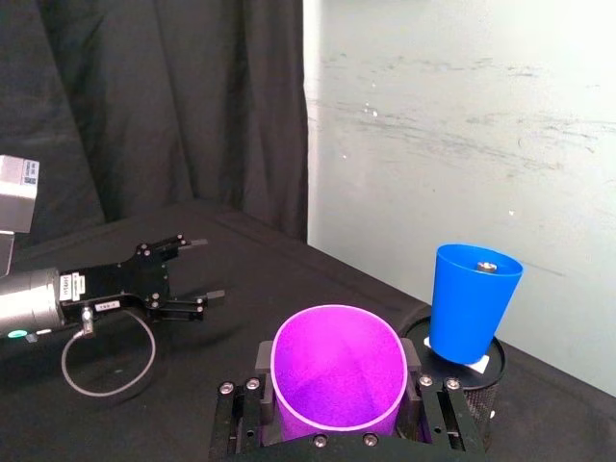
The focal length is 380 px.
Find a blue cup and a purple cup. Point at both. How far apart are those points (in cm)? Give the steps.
Blue cup: pixel (472, 295), depth ≈ 27.2 cm
Purple cup: pixel (339, 360), depth ≈ 16.8 cm
Offset in the image plane ≈ 10.5 cm
Depth offset = 27.2 − 16.8 = 10.4 cm
Distance = √(offset in the image plane² + depth offset²) = √(10.5² + 10.4²) = 14.8 cm
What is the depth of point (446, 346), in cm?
29.8
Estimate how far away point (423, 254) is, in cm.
87.1
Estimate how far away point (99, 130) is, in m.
0.718
